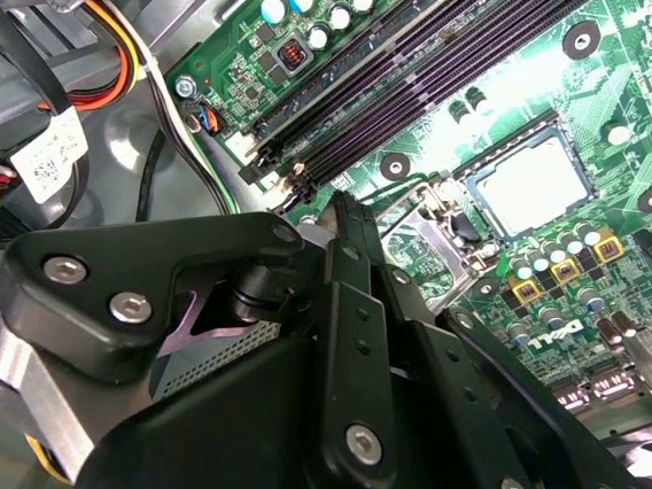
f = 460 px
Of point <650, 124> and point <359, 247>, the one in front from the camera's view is point <359, 247>.
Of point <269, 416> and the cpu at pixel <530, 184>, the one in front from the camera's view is point <269, 416>.
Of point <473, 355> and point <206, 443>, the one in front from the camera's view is point <206, 443>.
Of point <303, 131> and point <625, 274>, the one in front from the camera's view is point <303, 131>.
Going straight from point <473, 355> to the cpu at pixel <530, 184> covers 9.4cm.
